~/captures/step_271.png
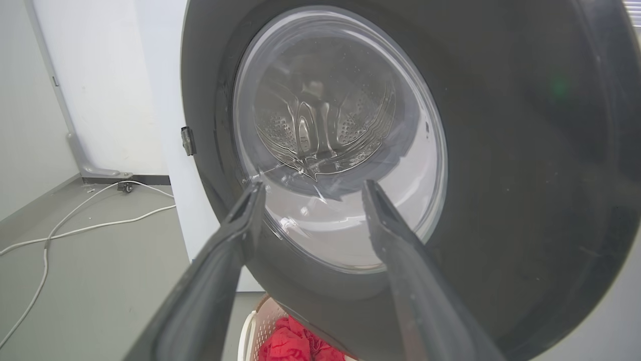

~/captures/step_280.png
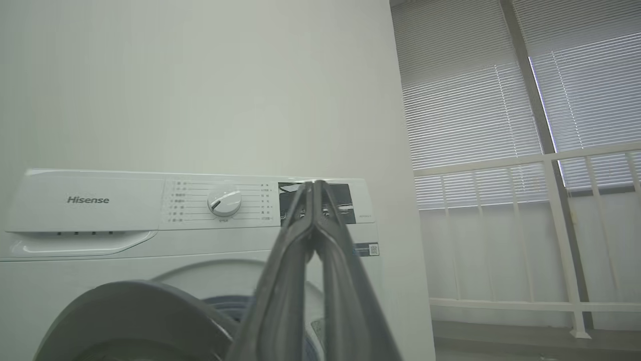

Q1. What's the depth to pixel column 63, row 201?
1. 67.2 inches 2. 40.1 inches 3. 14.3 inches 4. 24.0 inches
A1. 3

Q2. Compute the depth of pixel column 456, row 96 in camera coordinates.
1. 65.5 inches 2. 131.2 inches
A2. 1

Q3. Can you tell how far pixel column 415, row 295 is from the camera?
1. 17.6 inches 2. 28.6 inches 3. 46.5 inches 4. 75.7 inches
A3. 3

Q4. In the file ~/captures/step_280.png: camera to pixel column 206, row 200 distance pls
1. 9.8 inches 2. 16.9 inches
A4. 2

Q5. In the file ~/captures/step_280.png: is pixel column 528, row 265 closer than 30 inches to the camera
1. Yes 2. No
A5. 2

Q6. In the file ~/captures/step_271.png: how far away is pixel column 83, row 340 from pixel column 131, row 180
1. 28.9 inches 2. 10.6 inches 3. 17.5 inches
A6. 1

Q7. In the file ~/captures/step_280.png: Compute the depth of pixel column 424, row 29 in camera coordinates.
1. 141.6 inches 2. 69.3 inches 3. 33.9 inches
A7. 2

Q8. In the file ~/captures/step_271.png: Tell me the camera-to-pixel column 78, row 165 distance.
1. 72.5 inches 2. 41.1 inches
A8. 2

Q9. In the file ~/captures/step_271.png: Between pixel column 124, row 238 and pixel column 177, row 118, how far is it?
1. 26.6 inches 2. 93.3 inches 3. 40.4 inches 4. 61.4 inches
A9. 1

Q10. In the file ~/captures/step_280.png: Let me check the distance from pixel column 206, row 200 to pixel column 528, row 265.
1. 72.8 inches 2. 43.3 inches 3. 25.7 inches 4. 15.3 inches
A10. 1

